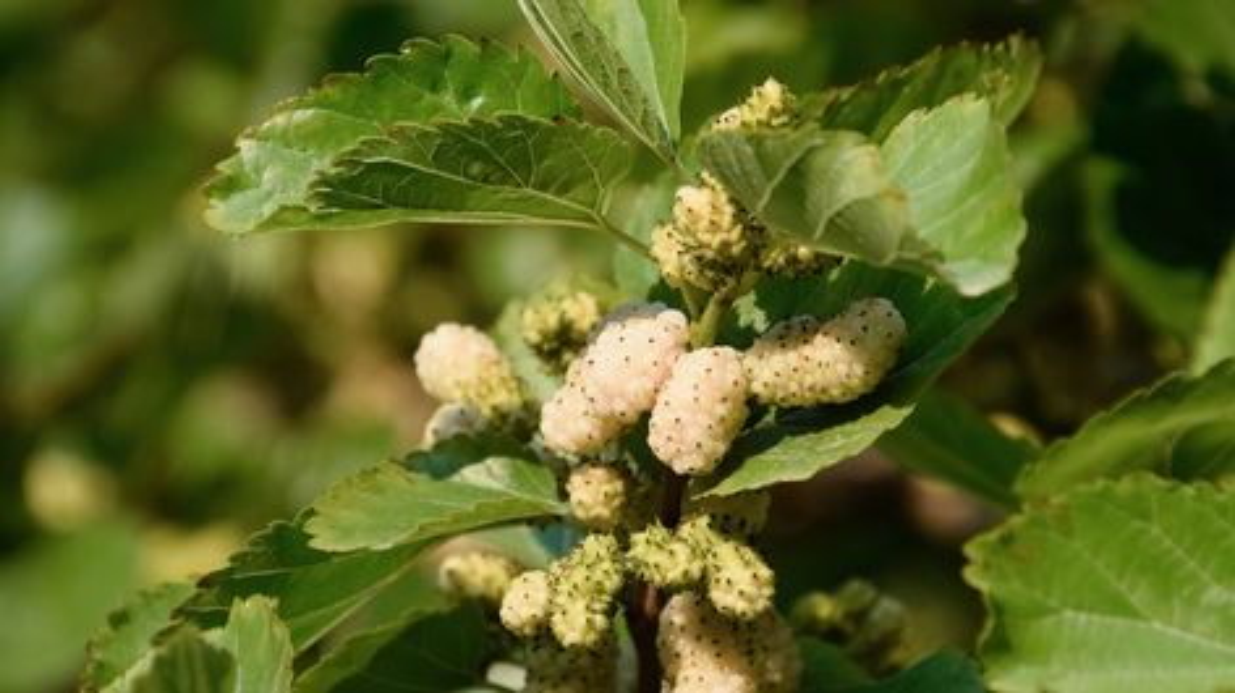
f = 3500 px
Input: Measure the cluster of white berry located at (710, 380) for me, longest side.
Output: 4.8 cm
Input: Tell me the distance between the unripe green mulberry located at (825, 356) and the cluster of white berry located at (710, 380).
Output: 1.6 cm
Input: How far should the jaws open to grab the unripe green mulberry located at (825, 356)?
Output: 1.1 cm
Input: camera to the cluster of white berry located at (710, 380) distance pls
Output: 44.7 cm
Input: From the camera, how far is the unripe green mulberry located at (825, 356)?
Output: 45.1 cm
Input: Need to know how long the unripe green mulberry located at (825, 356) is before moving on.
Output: 2.1 cm
